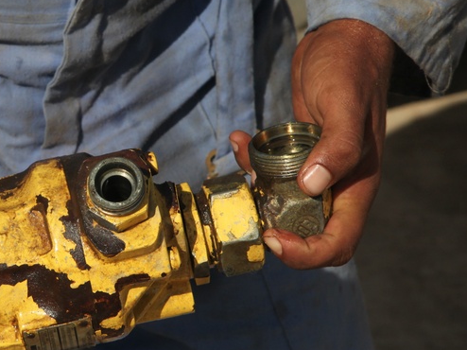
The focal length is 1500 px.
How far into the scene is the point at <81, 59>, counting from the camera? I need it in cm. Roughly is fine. 80
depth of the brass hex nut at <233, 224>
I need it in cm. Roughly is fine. 74
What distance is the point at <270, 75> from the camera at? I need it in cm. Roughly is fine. 89
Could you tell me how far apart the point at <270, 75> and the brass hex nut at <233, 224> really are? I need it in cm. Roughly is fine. 18
